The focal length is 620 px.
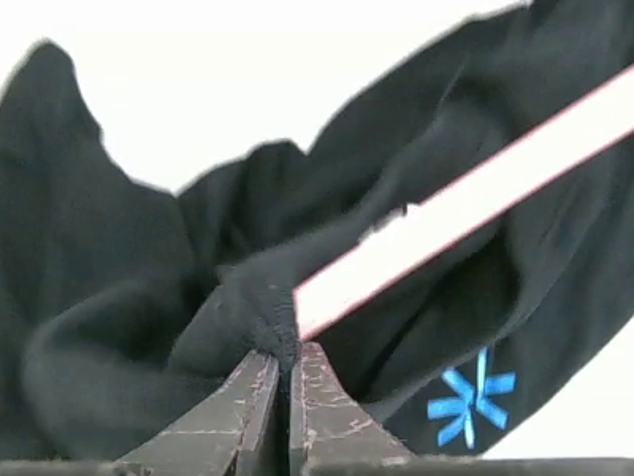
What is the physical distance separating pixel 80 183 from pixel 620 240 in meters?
0.259

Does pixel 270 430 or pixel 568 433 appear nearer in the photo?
pixel 270 430

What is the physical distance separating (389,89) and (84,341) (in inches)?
7.58

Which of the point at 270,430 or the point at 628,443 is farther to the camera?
the point at 628,443

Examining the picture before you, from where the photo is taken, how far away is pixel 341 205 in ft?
1.013

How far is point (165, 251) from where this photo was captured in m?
0.297

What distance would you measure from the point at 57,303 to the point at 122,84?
0.125 m

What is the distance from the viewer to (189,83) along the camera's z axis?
0.339m

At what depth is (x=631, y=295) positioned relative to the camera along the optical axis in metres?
0.306

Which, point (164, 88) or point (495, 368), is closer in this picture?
point (495, 368)

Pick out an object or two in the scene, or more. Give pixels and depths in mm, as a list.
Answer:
- small light-blue star (471,402): 302 mm

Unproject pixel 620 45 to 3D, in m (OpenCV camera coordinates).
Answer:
(0.142, -0.090, 0.298)

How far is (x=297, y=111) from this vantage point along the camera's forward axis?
336 millimetres

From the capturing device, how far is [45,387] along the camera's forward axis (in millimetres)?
251

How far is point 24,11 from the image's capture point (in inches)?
13.50

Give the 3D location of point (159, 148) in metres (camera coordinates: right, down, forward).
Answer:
(-0.085, -0.048, 0.337)

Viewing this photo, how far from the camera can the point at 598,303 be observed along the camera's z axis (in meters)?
0.298

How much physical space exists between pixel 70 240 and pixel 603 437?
29.1cm
